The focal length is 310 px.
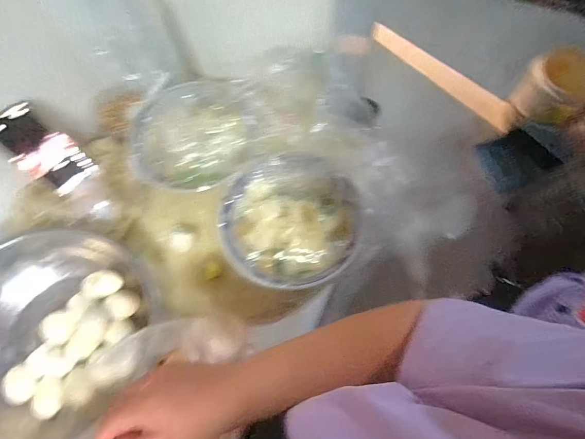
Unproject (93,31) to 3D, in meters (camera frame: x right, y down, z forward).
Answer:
(-0.325, -0.307, 0.510)

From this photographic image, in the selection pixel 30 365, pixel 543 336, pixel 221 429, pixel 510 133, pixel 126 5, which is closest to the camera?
pixel 543 336

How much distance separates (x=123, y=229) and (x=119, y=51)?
30.8 centimetres

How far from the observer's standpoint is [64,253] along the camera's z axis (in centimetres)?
47.9

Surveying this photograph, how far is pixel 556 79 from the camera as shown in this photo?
1.44 metres

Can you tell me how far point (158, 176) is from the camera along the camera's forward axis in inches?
20.38

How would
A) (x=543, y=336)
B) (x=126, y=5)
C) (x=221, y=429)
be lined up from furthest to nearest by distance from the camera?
(x=126, y=5) > (x=221, y=429) > (x=543, y=336)

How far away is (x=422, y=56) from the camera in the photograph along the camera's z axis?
6.470 ft

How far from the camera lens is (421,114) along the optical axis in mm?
1715

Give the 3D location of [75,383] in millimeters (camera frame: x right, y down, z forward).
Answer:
(-309, 233, 445)

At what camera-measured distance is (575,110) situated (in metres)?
1.24

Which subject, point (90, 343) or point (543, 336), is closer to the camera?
point (543, 336)

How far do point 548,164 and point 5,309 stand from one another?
1.76 m

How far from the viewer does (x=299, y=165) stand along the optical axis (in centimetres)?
47.7

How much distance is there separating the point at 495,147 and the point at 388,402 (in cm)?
169.2

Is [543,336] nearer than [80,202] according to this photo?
Yes

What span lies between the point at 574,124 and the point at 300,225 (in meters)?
1.41

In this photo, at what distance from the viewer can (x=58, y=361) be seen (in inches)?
17.67

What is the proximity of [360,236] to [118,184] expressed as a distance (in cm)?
116.1

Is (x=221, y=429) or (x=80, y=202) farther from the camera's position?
(x=80, y=202)

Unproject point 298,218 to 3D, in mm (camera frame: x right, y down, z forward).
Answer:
(10, -2, 472)

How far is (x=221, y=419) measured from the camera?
279 millimetres

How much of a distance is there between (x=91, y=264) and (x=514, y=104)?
1888mm
